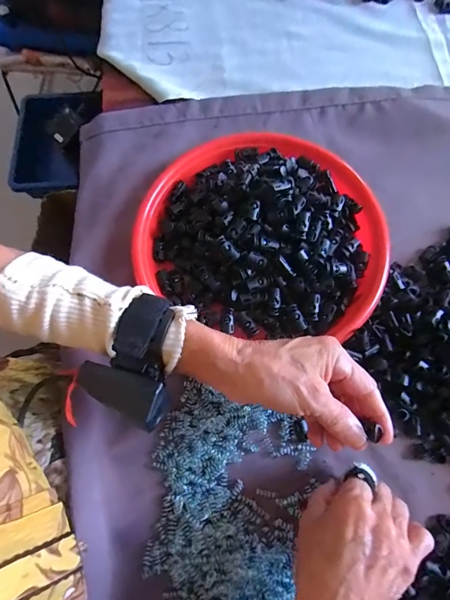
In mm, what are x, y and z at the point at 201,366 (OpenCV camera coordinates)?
(-17, 47, 252)

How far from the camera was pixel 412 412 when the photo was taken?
0.318m

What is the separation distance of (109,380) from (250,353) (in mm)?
110

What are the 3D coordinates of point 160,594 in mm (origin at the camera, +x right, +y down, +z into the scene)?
(-54, 248, 295)

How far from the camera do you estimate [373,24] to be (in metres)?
0.480

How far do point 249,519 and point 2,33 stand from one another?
43.49 inches

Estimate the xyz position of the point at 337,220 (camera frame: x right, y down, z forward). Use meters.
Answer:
(0.116, -0.083, 0.364)

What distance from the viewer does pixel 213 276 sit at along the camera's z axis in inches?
13.77

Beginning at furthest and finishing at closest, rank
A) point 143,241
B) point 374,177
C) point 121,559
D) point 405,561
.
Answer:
point 374,177 > point 143,241 > point 121,559 > point 405,561

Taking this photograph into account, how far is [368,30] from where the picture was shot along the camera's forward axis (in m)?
0.478

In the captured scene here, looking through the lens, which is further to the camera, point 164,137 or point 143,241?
point 164,137

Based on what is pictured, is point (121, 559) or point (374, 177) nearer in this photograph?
point (121, 559)

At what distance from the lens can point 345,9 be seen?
48.9 centimetres

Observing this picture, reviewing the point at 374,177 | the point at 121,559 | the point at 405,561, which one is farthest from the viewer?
the point at 374,177

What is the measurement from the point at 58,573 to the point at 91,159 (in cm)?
41.2

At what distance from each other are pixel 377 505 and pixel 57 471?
0.249 metres

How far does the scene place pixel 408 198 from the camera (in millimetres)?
400

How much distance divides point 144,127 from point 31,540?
16.79 inches

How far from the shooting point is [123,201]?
40.8cm

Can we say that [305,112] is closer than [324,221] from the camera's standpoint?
No

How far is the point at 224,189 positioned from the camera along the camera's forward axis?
1.182ft

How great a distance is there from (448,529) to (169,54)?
0.618 meters

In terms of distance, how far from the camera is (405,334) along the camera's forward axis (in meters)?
0.328
